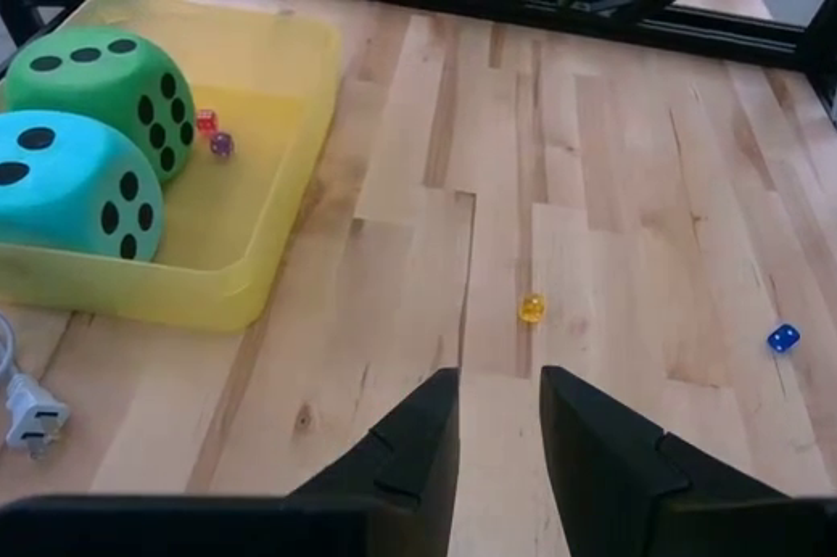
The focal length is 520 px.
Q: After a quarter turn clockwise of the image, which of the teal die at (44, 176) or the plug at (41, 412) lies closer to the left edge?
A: the plug
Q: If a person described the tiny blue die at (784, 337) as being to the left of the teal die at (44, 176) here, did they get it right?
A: no
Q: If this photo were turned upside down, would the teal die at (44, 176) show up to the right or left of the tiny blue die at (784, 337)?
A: right
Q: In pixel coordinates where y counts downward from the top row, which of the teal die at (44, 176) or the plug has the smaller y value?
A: the teal die
